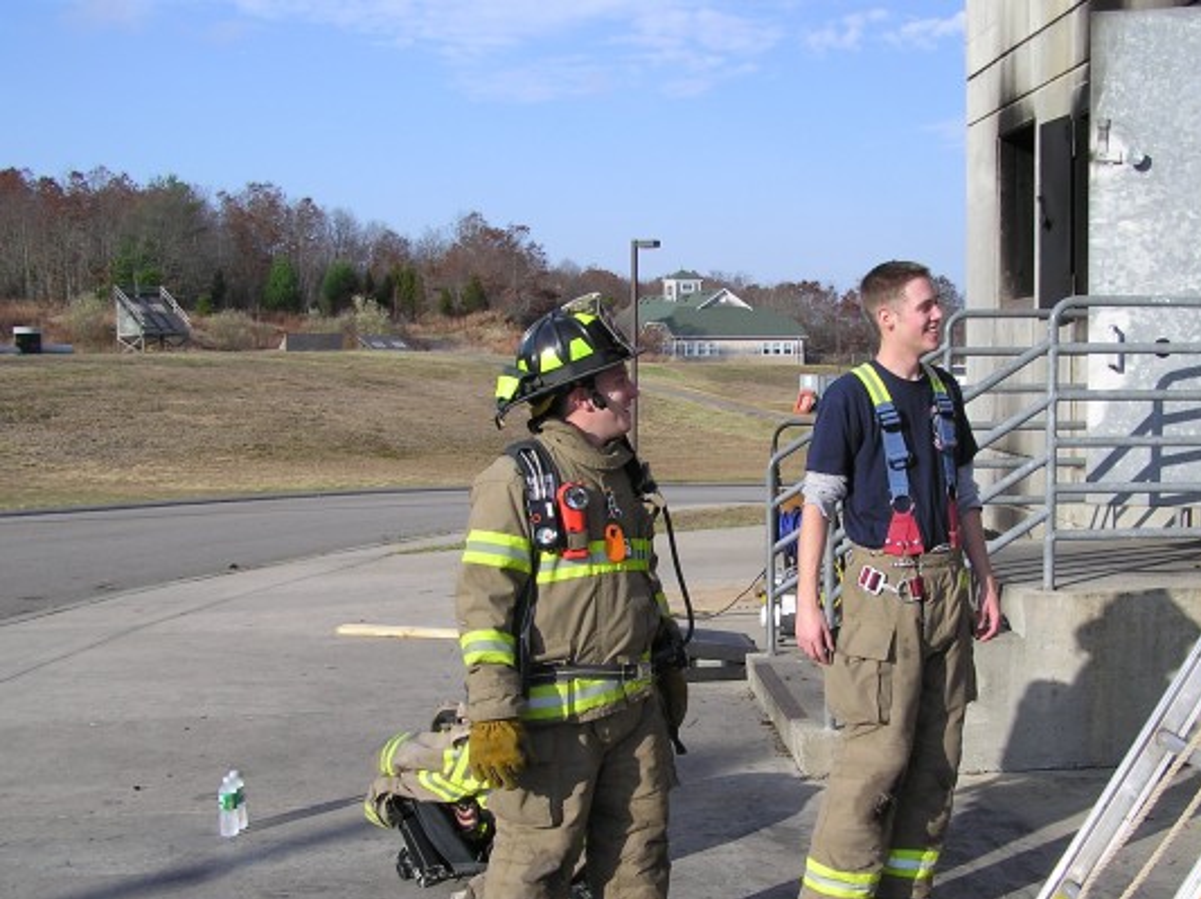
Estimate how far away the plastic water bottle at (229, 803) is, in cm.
570.7
